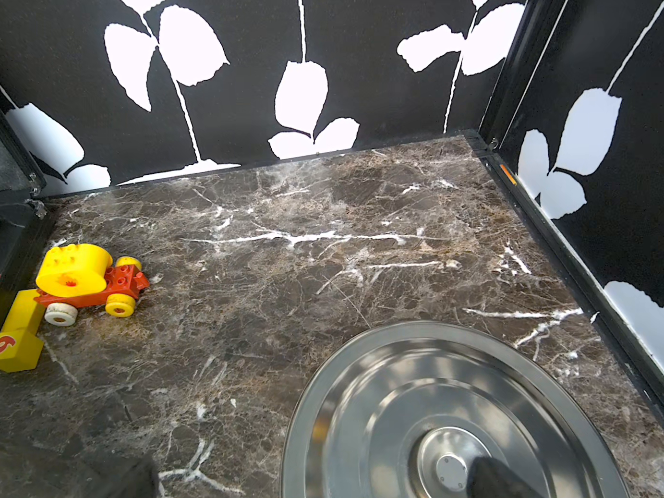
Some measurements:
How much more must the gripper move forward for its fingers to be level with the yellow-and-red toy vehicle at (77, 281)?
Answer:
approximately 0.226m
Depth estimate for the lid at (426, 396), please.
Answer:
approximately 0.276m
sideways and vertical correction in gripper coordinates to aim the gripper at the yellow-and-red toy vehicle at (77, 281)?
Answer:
0.233m left, 0.052m down
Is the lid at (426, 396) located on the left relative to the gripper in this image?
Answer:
no
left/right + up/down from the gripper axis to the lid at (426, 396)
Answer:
0.099m right, 0.115m down
